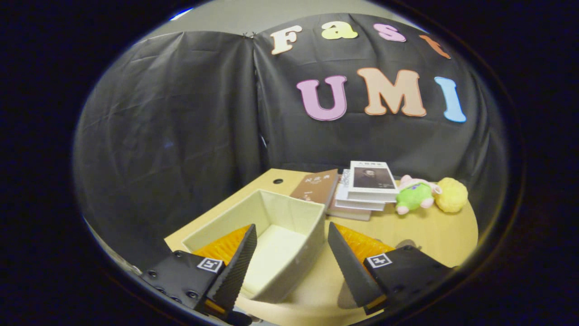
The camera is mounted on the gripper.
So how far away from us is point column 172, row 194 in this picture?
About 60.6 cm.
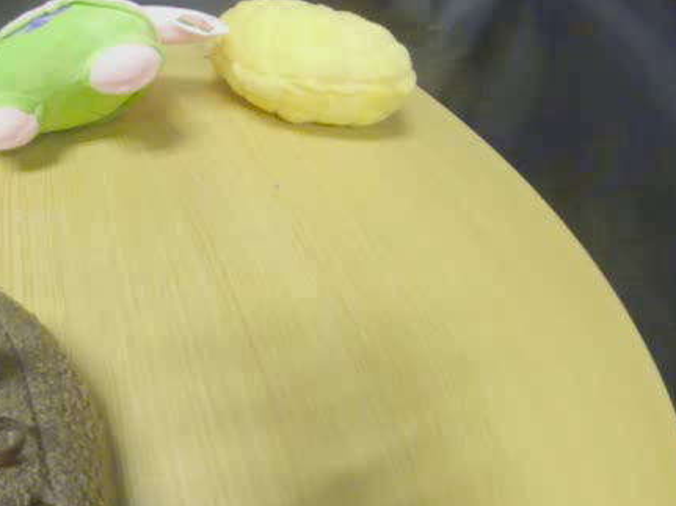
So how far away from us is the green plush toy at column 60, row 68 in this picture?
About 28.9 cm.
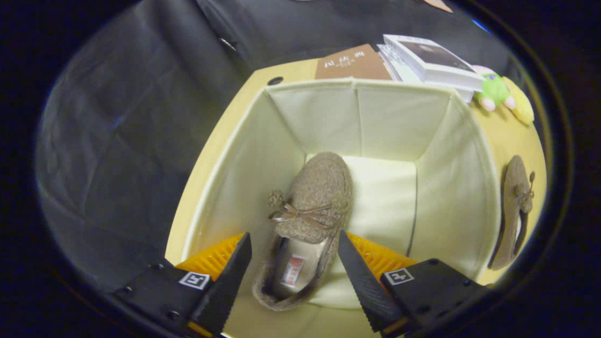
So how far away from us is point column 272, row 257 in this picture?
About 18.5 cm.
